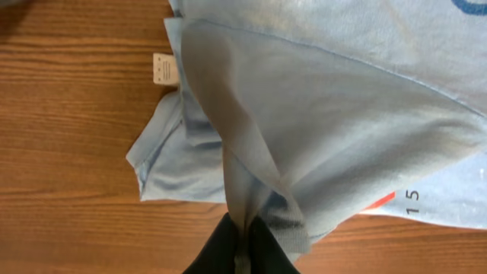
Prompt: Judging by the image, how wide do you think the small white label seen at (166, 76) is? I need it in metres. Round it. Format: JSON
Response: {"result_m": 0.02}

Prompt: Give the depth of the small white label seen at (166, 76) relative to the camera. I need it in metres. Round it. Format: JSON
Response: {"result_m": 0.22}

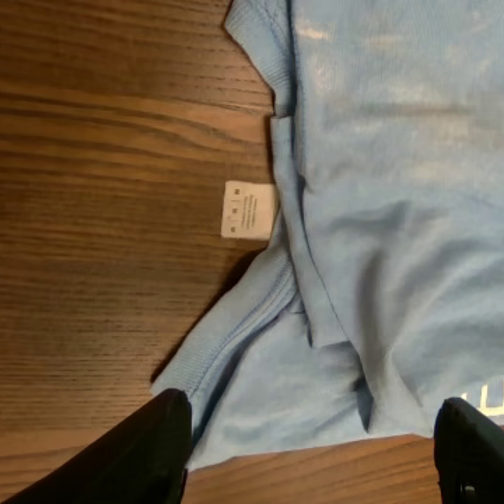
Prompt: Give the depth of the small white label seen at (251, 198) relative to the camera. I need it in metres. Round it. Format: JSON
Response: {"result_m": 0.20}

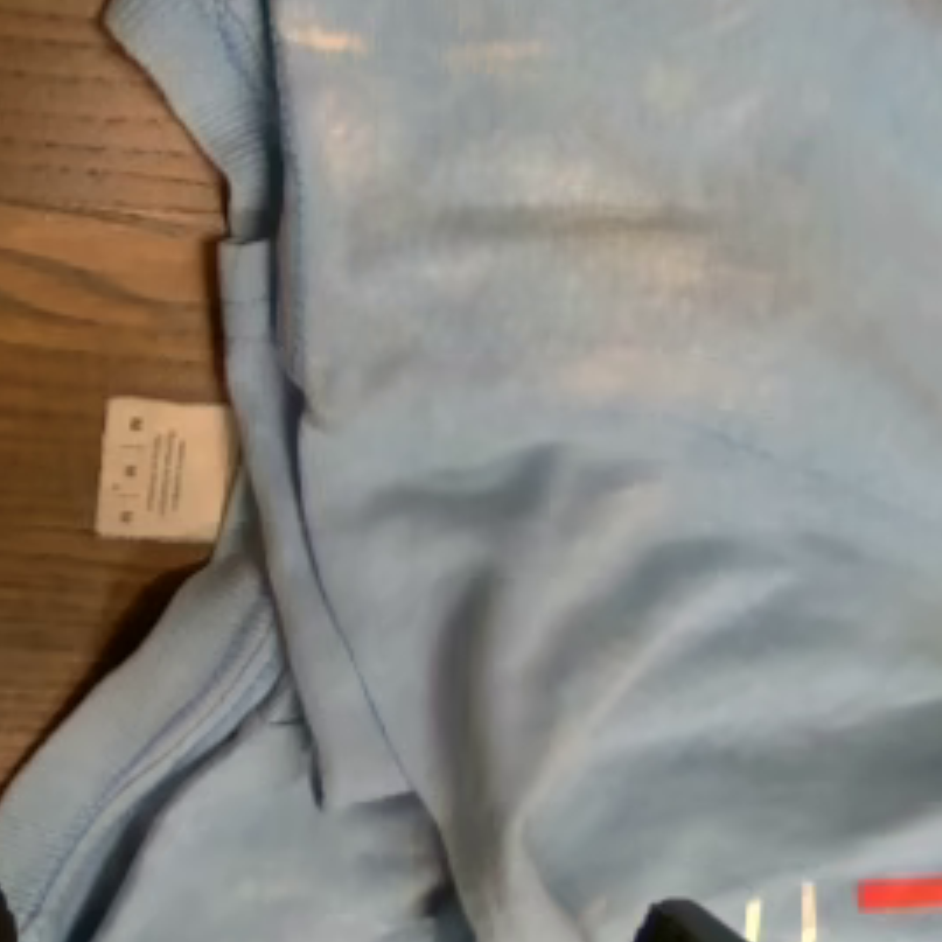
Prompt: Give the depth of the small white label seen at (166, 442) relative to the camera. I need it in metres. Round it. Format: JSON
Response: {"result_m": 0.20}

